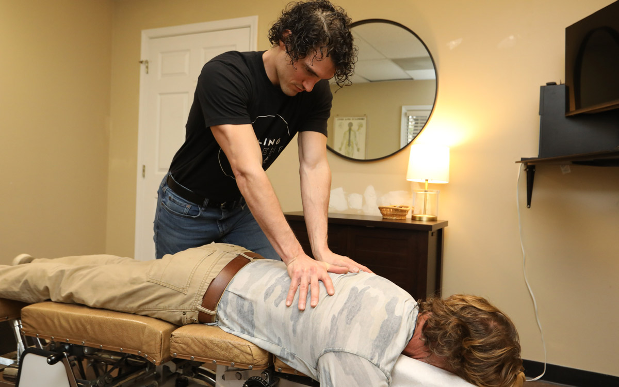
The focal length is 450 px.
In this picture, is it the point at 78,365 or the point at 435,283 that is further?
the point at 435,283

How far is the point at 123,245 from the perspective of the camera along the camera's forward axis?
12.2ft

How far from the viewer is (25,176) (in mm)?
3086

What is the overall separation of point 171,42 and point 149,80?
13.7 inches

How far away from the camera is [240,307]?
3.97 ft

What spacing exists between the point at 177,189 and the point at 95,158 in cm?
245

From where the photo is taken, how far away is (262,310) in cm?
117

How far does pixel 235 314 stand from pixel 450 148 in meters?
1.93

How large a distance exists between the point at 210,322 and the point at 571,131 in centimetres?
209

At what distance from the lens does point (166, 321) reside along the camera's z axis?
1289 mm

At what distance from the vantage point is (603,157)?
68.1 inches

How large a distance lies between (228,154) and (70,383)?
0.78 m

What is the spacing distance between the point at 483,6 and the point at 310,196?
1.86 m

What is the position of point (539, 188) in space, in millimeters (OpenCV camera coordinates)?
(1278, -27, 2498)

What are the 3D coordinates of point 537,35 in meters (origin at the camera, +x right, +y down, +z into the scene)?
(1.28, -0.88, 2.52)

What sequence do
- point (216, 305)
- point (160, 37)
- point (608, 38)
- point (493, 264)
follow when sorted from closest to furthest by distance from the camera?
point (216, 305) < point (608, 38) < point (493, 264) < point (160, 37)

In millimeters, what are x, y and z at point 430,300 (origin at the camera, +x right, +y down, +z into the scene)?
(312, 276, 1161)

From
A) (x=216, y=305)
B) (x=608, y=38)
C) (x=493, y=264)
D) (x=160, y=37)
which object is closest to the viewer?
(x=216, y=305)

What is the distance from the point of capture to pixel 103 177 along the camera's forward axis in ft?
12.2

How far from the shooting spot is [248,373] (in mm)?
1210

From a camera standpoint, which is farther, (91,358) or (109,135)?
(109,135)

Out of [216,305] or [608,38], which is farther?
[608,38]

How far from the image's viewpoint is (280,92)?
1453 millimetres
